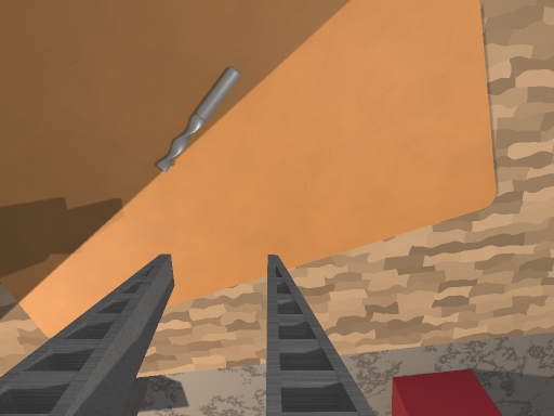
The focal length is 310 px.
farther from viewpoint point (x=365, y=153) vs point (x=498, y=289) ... point (x=498, y=289)
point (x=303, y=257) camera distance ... 36 cm
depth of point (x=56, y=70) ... 28 cm
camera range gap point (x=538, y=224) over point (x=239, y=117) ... 5 cm
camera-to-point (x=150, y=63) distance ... 28 cm
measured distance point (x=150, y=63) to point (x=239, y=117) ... 9 cm
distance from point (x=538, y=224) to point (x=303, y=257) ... 27 cm
